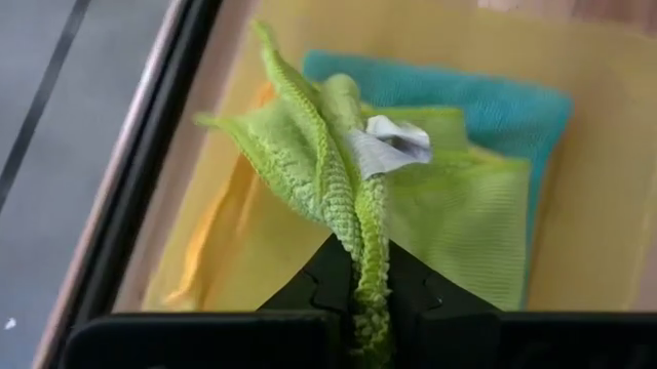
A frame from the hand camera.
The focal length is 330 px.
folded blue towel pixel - column 513, row 101
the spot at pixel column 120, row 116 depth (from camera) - 52.2 in
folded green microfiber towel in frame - yes
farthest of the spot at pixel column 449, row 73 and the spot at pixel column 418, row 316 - the spot at pixel column 449, row 73
